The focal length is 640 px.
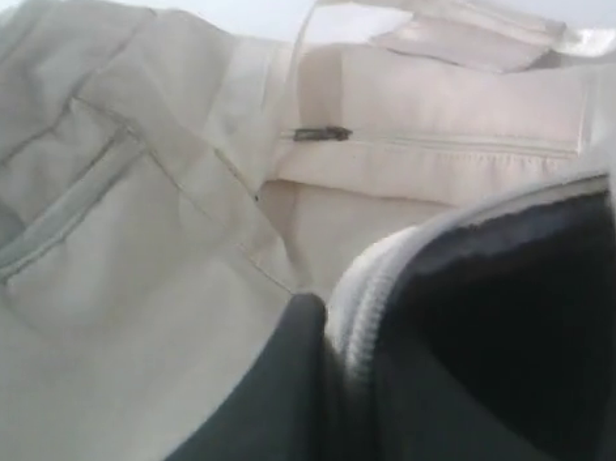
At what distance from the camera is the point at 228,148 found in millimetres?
424

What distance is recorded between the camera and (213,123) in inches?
17.05

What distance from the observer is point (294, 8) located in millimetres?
523

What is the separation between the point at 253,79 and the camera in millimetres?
448

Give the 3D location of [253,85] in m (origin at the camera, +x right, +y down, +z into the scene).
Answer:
(-0.039, -0.102, 0.446)

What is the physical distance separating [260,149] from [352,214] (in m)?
0.078

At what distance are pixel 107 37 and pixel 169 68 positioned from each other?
44 millimetres

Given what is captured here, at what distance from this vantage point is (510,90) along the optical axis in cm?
38.8

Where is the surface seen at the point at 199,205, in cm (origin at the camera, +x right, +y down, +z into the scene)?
(-6.8, -1.6, 40.6)

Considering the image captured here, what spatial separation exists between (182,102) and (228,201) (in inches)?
3.09

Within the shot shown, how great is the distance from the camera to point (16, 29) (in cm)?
39.7

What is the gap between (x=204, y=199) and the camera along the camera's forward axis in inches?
16.05

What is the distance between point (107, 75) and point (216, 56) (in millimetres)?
77

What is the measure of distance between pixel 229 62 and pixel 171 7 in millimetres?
153

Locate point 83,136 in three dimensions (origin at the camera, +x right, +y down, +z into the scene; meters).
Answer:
(-0.141, -0.059, 0.408)

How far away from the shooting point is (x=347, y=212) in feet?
1.301

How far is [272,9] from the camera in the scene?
1.742ft

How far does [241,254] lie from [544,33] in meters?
0.244
